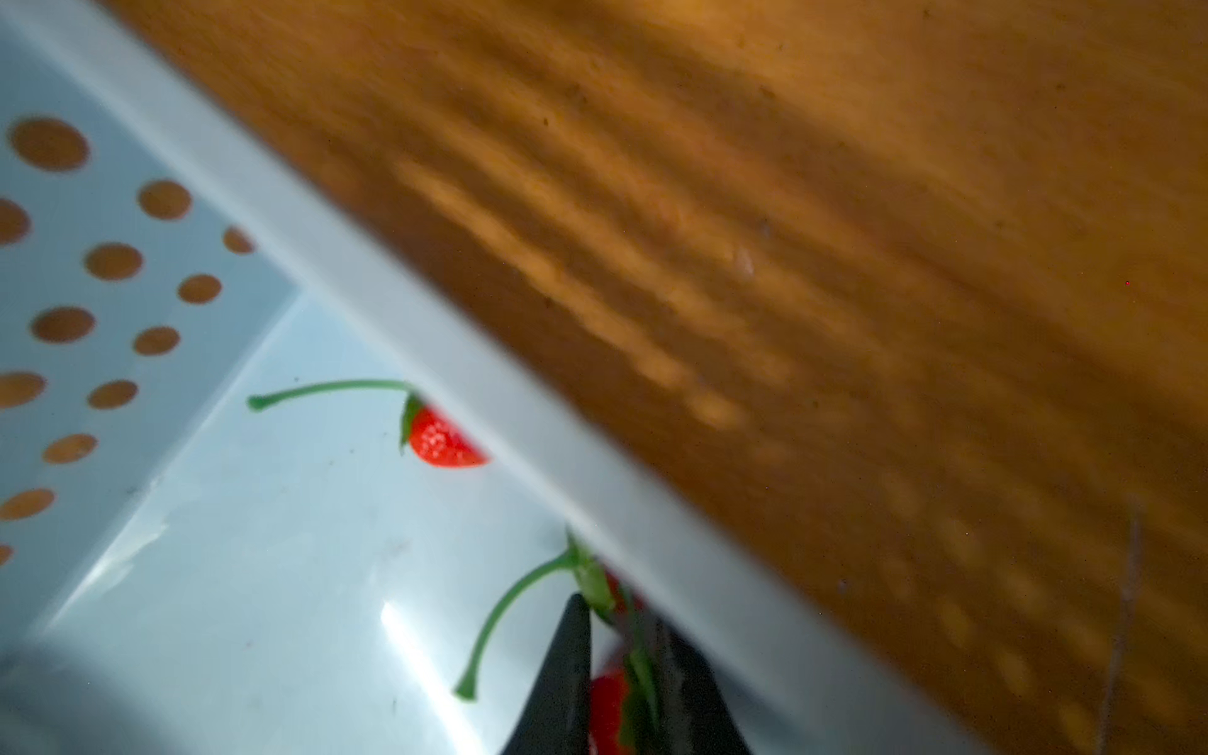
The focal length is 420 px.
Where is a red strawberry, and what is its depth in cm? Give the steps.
Location: (438, 441)
Edge pixels: (413, 418), (462, 467)
Span in the image = √((462 - 413)² + (467 - 418)²) = 69 px
True span ≈ 1.6 cm
Depth = focal length · true span / span in the image = 420 · 1.6 / 69 = 9.7 cm
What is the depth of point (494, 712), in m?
0.099
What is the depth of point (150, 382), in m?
0.103
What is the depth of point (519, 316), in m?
0.110
